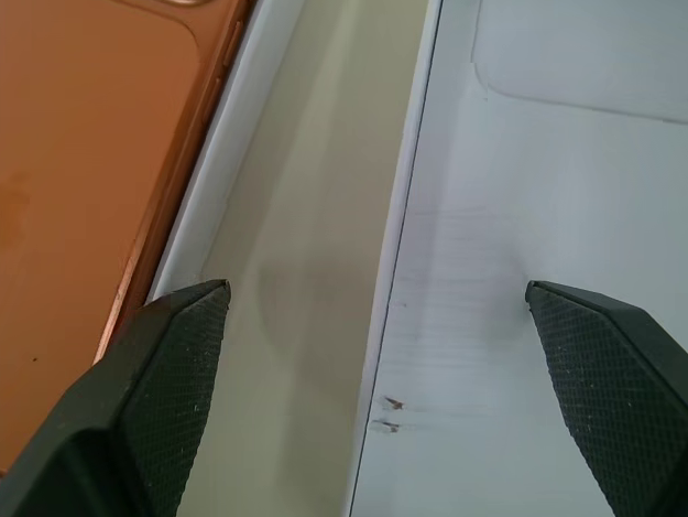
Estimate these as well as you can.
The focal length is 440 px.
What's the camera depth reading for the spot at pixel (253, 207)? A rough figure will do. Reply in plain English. I'd say 12 centimetres.
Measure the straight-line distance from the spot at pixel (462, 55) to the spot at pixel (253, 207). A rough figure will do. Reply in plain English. Around 7 centimetres.
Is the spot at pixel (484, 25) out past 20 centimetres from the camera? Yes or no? no
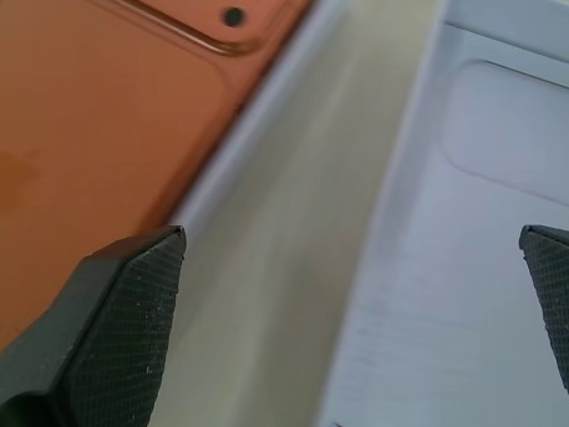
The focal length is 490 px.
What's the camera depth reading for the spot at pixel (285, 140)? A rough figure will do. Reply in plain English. I'd say 16 centimetres.
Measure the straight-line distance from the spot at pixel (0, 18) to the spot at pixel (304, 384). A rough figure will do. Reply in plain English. Around 14 centimetres.
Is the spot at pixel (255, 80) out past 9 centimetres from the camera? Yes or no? yes
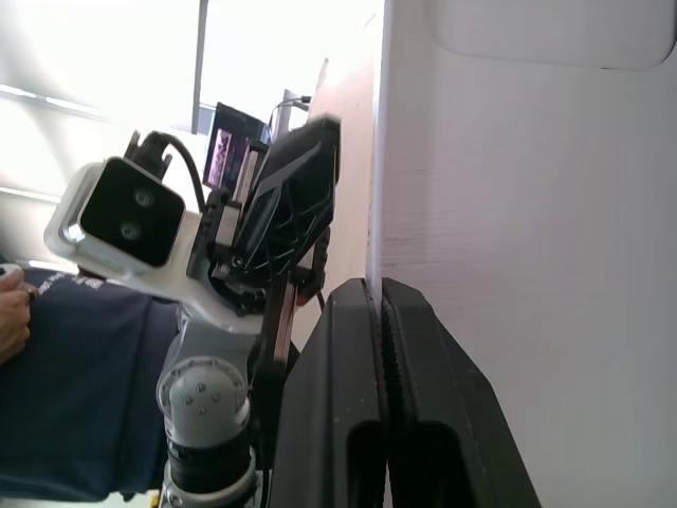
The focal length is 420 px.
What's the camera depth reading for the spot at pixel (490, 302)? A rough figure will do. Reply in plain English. I'd say 11 centimetres.
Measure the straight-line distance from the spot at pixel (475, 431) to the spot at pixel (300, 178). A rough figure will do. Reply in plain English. Around 9 centimetres.
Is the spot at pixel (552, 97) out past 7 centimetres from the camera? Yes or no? yes
